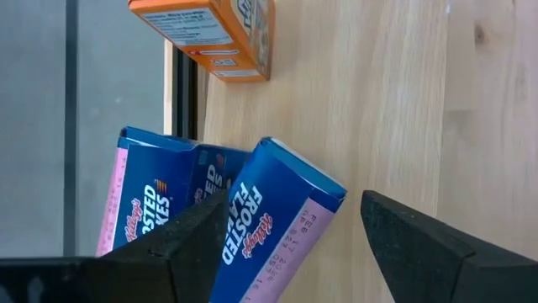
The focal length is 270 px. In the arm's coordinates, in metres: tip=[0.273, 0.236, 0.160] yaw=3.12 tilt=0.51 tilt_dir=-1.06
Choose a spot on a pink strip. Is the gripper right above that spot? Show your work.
Pink strip: at (314, 217)
Where the gripper would land: (296, 201)
Error right in the picture ≈ 0.008 m
Error up in the picture ≈ -0.005 m
Picture right, in the arm's axes = (cos(yaw), sin(yaw)) = (cos(3.12), sin(3.12)) = (-1.000, 0.022)
Picture up, in the arm's axes = (-sin(yaw), cos(yaw)) = (-0.022, -1.000)
Move = error right × picture right + error up × picture up = 0.008 × (-1.000, 0.022) + (-0.005) × (-0.022, -1.000) = (-0.008, 0.005) m
Target = tip + move = (0.273, 0.236) + (-0.008, 0.005) = (0.265, 0.241) m
Length of the move = √((-0.008)² + 0.005²) = 0.009 m
Lined up (within 0.02 m)? 0.009 < 0.02, so yes
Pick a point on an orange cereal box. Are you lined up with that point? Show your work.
Orange cereal box: at (221, 29)
Where the gripper would land: (296, 201)
Error right in the picture ≈ -0.043 m
Error up in the picture ≈ 0.088 m
Picture right, in the arm's axes = (cos(yaw), sin(yaw)) = (cos(3.12), sin(3.12)) = (-1.000, 0.022)
Picture up, in the arm's axes = (-sin(yaw), cos(yaw)) = (-0.022, -1.000)
Move = error right × picture right + error up × picture up = -0.043 × (-1.000, 0.022) + 0.088 × (-0.022, -1.000) = (0.041, -0.089) m
Target = tip + move = (0.273, 0.236) + (0.041, -0.089) = (0.314, 0.147) m
Length of the move = √(0.041² + (-0.089)²) = 0.098 m
Lined up (within 0.02 m)? 0.098 ≥ 0.02, so no
